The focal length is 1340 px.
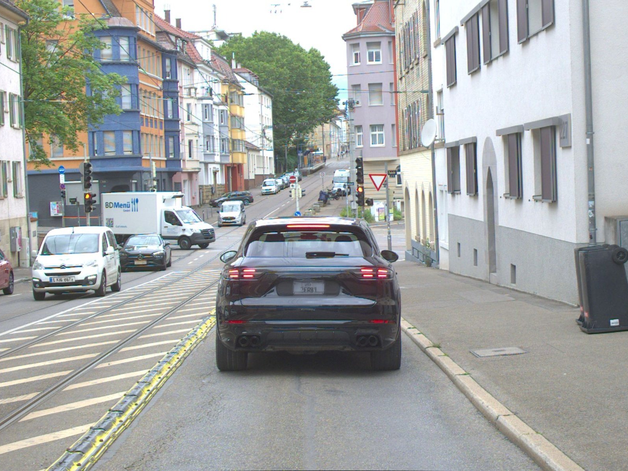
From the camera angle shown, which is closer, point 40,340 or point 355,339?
point 355,339

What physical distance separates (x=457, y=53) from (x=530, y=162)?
12.4 m

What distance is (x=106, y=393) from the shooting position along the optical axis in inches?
520

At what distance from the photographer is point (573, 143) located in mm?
21647

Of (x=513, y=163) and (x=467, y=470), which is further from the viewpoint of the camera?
(x=513, y=163)

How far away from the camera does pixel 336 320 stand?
13.3 metres

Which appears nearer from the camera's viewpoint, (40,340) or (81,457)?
(81,457)

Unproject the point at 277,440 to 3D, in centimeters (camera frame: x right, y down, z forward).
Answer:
(-27, 151, 997)

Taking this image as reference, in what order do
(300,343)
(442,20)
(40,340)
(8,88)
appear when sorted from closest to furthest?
(300,343), (40,340), (442,20), (8,88)

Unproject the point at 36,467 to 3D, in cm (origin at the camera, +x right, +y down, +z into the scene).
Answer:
(-188, 155, 911)

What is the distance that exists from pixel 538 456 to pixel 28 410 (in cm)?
524

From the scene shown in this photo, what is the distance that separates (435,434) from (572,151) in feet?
39.2

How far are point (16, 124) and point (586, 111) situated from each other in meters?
39.2

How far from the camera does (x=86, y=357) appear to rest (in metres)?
17.0

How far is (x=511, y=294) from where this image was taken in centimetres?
2629

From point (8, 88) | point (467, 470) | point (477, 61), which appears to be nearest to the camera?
point (467, 470)

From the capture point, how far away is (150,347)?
18.1 metres

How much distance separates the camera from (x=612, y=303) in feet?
53.2

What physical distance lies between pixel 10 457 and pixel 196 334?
10.8 metres

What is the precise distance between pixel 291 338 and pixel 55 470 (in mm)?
4725

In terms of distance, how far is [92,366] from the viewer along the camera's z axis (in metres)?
16.1

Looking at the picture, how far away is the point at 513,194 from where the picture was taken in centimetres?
2779

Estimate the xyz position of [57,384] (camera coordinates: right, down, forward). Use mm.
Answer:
(-2720, 1564, 14282)
